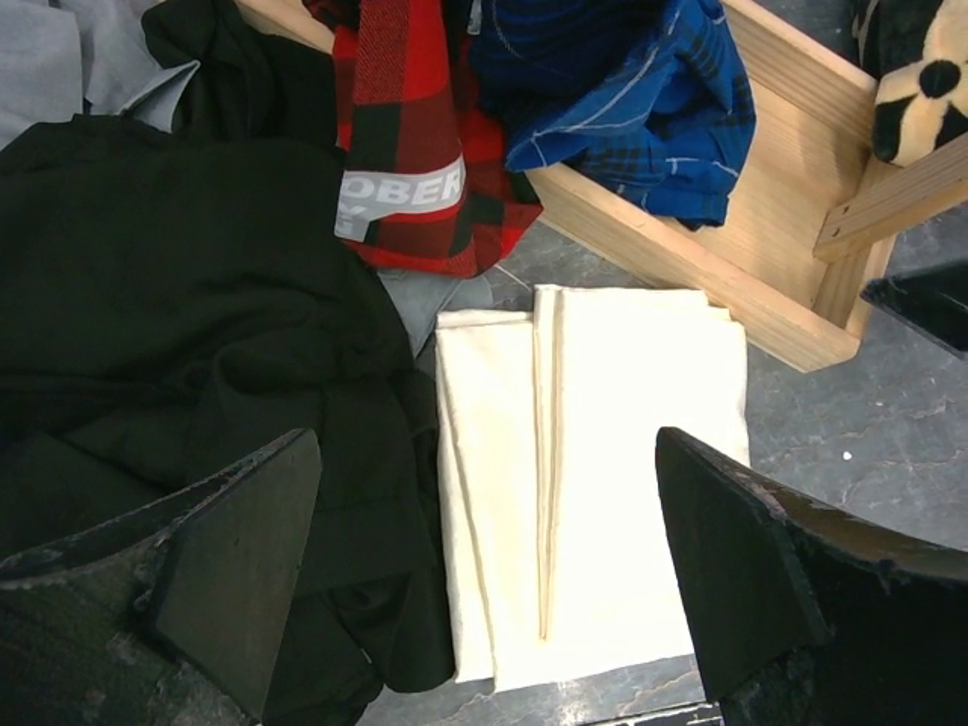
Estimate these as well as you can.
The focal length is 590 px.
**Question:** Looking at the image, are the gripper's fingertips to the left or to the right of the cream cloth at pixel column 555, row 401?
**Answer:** left

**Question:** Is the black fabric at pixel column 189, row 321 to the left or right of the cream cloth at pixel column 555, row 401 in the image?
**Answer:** left

